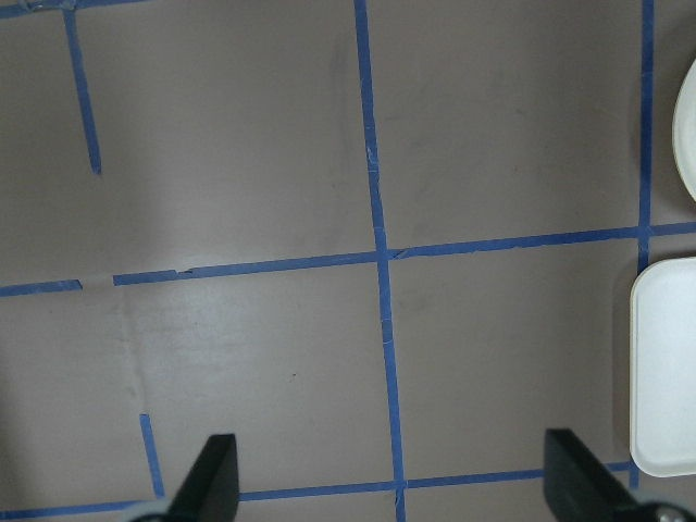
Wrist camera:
I need to know if the spot at pixel (x=65, y=183) is closer than 1.1m to the camera. Answer in JSON.
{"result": true}
Please estimate how far the spot at pixel (x=110, y=184) lies from the spot at pixel (x=65, y=183). Use metres. Answer in JSON.
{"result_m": 0.040}
What distance separates the spot at pixel (x=294, y=212) from the spot at pixel (x=470, y=265) (metres)? Answer in JSON.
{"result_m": 0.167}
For the log: distance between the spot at pixel (x=306, y=54) and the spot at pixel (x=481, y=116) (metres)? Answer in JSON.
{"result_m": 0.157}
Depth to the spot at pixel (x=294, y=212), please. Use metres. Answer in JSON.
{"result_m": 0.453}
How far from the camera would you say the spot at pixel (x=470, y=265) is (metres)? Answer in JSON.
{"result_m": 0.462}
How far from the camera would you say the spot at pixel (x=211, y=323) is (metres)? Answer in JSON.
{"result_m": 0.476}
